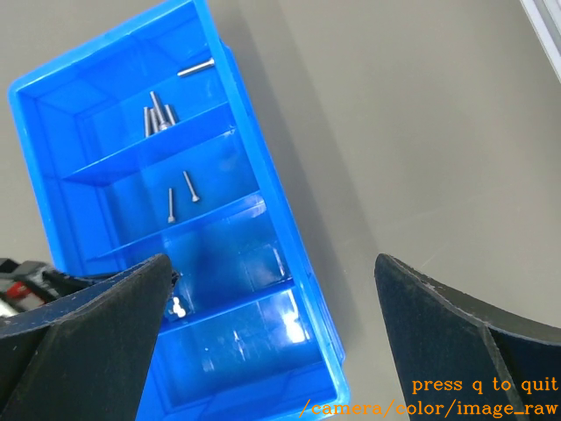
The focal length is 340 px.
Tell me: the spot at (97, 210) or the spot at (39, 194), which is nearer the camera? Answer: The spot at (39, 194)
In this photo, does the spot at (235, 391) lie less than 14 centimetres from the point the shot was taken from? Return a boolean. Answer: False
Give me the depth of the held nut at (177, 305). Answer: 34.7 centimetres
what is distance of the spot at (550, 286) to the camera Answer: 29.3 centimetres
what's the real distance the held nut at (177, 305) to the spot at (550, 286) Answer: 34.3 centimetres
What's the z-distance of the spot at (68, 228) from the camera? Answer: 30.4 centimetres
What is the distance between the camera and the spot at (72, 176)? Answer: 32.0 centimetres
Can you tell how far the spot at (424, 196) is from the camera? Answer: 31.5 centimetres
